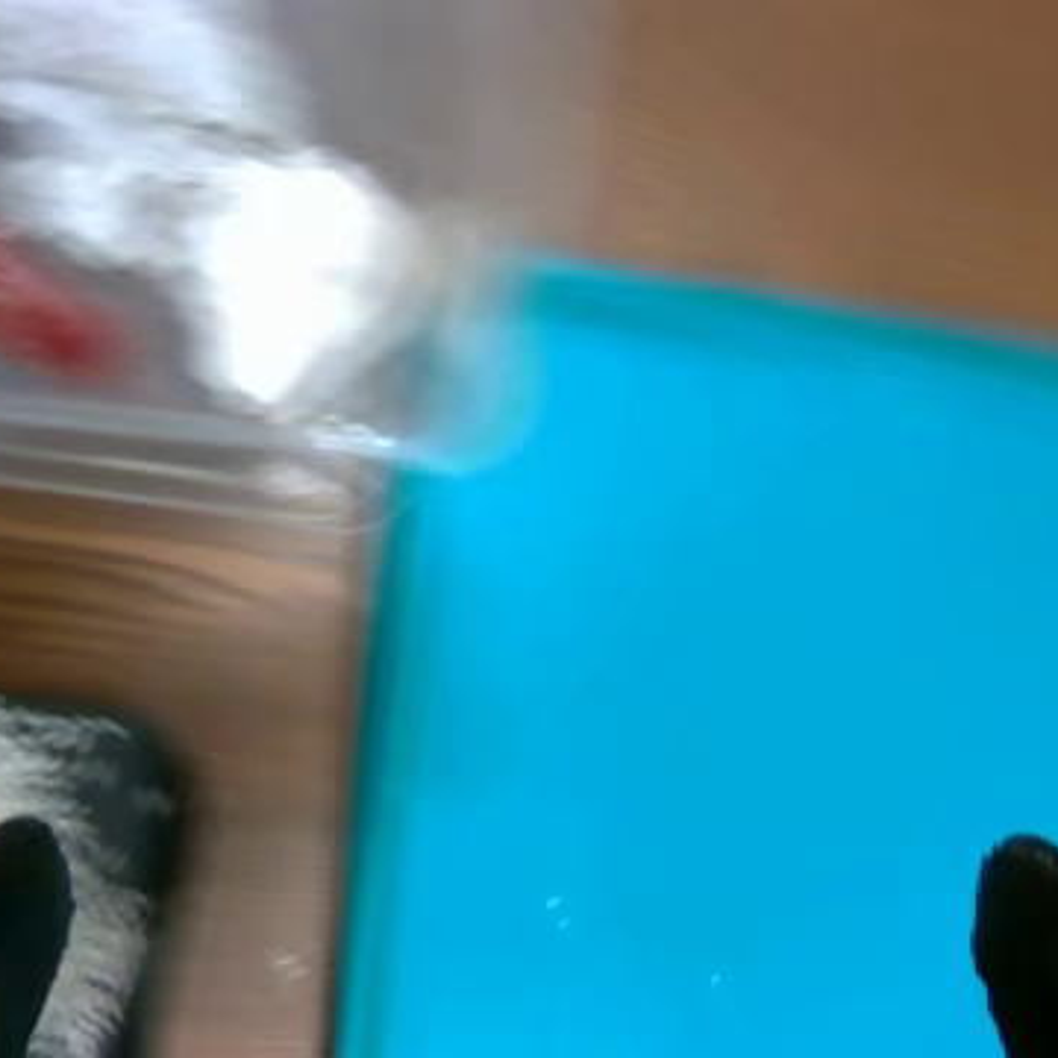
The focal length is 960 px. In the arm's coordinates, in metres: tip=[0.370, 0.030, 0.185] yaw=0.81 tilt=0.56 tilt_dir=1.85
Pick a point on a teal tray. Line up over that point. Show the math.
Teal tray: pixel (891, 589)
Where the gripper would land: (320, 658)
Gap right in the image ≈ 0.195 m
Gap up in the image ≈ 0.020 m
Image right, in the arm's axes = (cos(yaw), sin(yaw)) = (cos(0.81), sin(0.81)) = (0.689, 0.724)
Image up, in the arm's axes = (-sin(yaw), cos(yaw)) = (-0.724, 0.689)
Move = gap right * image right + gap up * image up = 0.195 * (0.689, 0.724) + 0.020 * (-0.724, 0.689) = (0.120, 0.155) m
Goal = tip + move = (0.370, 0.030) + (0.120, 0.155) = (0.490, 0.185) m
Distance to move = sqrt(0.120^2 + 0.155^2) = 0.196 m
Lined up to begin with (within 0.02 m)? 0.196 >= 0.02, so no
